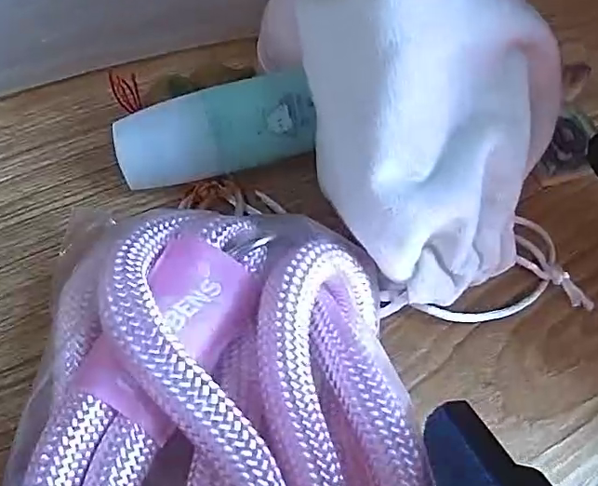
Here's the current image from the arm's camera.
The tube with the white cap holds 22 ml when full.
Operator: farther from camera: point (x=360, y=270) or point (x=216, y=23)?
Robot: Point (x=216, y=23)
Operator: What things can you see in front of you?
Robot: Pink rope in clear plastic, a teal tube, a white drawstring pouch
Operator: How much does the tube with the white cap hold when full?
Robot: It holds 22 ml when full.
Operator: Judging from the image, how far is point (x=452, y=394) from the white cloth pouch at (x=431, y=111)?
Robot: About 0.076 m
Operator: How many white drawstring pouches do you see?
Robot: There is one white drawstring pouch.
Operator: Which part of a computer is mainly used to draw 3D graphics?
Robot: The graphics card (GPU)
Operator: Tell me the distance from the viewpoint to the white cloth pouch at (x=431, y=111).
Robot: About 0.121 m
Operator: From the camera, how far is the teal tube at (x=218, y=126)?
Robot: About 0.155 m
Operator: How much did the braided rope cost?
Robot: I can't tell what the rope cost just from looking at it.
